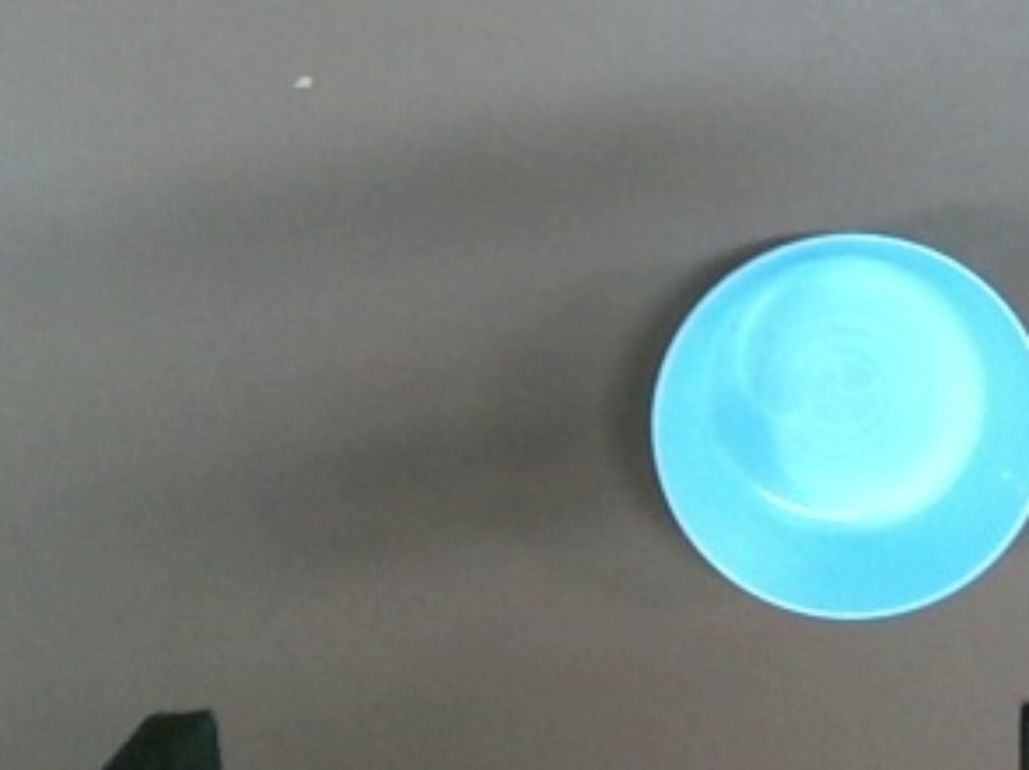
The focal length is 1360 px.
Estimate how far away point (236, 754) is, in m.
0.474
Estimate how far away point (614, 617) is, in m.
0.463
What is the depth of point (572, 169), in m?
0.444
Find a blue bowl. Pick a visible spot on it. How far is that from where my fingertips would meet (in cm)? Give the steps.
Where the fingertips would meet: at (623, 729), depth: about 16.4 cm
Blue bowl: at (852, 421), depth: about 45.0 cm
Ahead = object depth - fingertip depth = 45.0 - 16.4 = 28.6 cm
Right of the fingertips: about 5.7 cm
Down from the fingertips: about 0.2 cm
Total distance = sqrt(ahead^2 + right^2 + down^2) = sqrt(28.6^2 + 5.7^2 + 0.2^2) = 29.2 cm
